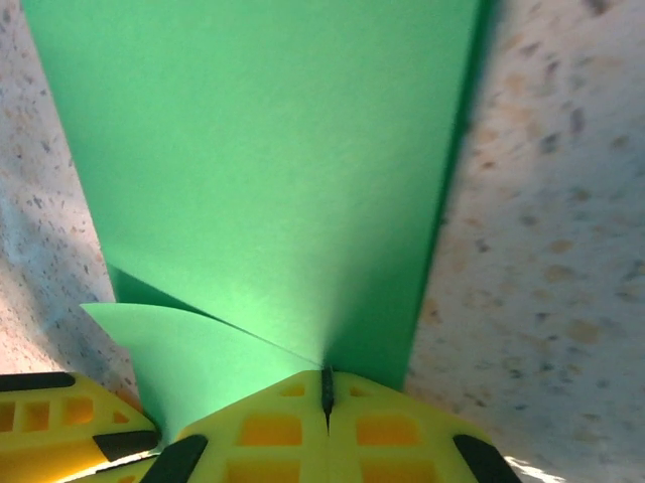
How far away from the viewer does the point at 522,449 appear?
0.074 m

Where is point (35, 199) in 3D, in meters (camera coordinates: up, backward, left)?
(0.016, -0.138, 0.102)

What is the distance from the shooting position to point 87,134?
108 mm

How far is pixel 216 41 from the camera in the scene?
7.6 centimetres

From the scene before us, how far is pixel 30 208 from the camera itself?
0.469ft

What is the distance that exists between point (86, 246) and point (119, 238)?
22 mm

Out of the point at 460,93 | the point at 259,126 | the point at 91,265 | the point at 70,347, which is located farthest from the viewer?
the point at 70,347

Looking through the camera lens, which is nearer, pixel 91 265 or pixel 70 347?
pixel 91 265

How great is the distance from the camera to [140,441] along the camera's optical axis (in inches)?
5.93

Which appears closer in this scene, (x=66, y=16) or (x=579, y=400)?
(x=579, y=400)

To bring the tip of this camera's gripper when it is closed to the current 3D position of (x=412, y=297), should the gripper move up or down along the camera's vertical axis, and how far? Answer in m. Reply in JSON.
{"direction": "up", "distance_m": 0.025}

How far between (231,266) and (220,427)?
41 mm

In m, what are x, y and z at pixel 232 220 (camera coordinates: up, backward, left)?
(0.006, -0.091, 0.021)

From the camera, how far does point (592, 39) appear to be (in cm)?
4.8

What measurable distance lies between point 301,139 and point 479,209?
0.112 ft

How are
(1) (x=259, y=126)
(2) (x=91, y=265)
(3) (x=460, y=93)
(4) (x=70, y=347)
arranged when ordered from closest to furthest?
(3) (x=460, y=93)
(1) (x=259, y=126)
(2) (x=91, y=265)
(4) (x=70, y=347)

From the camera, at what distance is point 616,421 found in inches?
2.49

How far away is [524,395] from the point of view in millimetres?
70

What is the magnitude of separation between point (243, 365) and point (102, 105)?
78 mm

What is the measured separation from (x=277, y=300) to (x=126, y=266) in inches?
2.32

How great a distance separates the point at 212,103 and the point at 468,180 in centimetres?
5.4

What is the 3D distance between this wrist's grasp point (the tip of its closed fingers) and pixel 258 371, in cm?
2.4

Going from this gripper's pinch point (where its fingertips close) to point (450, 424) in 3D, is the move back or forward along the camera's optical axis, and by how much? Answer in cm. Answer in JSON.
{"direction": "back", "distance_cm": 2.7}

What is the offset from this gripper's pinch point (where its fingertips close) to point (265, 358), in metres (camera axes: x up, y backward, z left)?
(0.005, -0.011, 0.017)

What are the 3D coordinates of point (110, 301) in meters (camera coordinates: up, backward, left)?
(-0.020, -0.137, 0.075)

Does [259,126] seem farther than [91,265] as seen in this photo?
No

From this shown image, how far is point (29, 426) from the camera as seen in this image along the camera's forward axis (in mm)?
134
